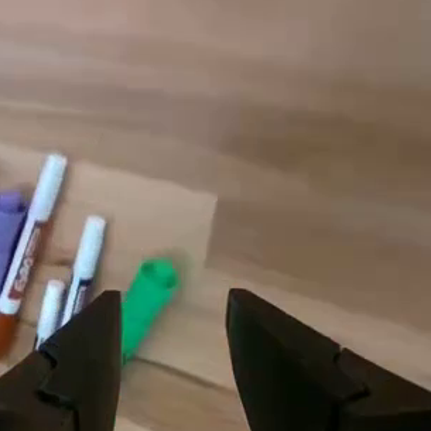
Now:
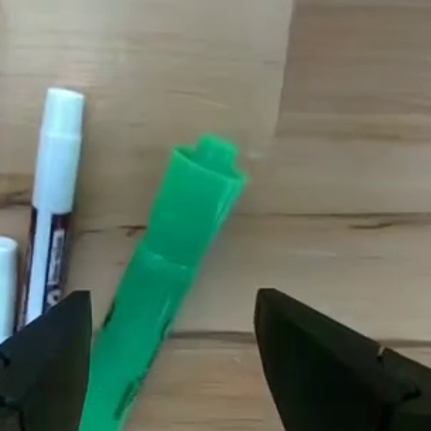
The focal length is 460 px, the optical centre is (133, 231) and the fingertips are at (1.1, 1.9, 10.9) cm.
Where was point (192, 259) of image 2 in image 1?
[141, 320]
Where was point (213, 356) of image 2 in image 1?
[159, 377]
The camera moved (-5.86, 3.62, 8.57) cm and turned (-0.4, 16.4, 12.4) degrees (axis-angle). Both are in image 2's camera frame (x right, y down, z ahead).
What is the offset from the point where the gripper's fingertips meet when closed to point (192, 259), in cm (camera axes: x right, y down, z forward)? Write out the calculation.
In image 1: (141, 320)
Lens distortion: small
With the camera's turn undone = (141, 320) rotated by (0.4, -16.4, -12.4) degrees = (27, 330)
Parallax in x = 27 − 192 = -165 px
Pixels from centre = 27 − 133 = -106 px
Depth = (focal length × move right − pixels from centre × move ahead) / parallax = (460 × (-5.86) − (-106) × 8.57) / (-165) = (-2695.6 − (-908.42)) / (-165) = -1787.18 / (-165) = 10.8 cm
Right of the camera = (x − centre x) × depth / focal length = (192 − 133) × 10.8 / 460 = 1.4 cm
Down from the camera = (y − centre y) × depth / focal length = (259 − 231) × 10.8 / 460 = 0.7 cm
From the fingertips = (right, down, depth) − fingertips = (1.4, 0.7, 10.8) − (1.1, 1.9, 10.9) = (0.3, -1.2, -0.1) cm
Would the fingertips close on that exact spot? maybe
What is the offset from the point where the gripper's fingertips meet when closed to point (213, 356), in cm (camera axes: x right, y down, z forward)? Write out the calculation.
In image 1: (159, 377)
Lens distortion: small
With the camera's turn undone = (159, 377) rotated by (0.4, -16.4, -12.4) degrees = (58, 381)
Parallax in x = 58 − 213 = -155 px
Pixels from centre = 58 − 133 = -75 px
Depth = (focal length × move right − pixels from centre × move ahead) / parallax = (460 × (-5.86) − (-75) × 8.57) / (-155) = (-2695.6 − (-642.75)) / (-155) = -2052.85 / (-155) = 13.2 cm
Right of the camera = (x − centre x) × depth / focal length = (213 − 133) × 13.2 / 460 = 2.3 cm
Down from the camera = (y − centre y) × depth / focal length = (356 − 231) × 13.2 / 460 = 3.6 cm
From the fingertips = (right, down, depth) − fingertips = (2.3, 3.6, 13.2) − (1.1, 1.9, 10.9) = (1.2, 1.7, 2.3) cm
Would the fingertips close on that exact spot? no
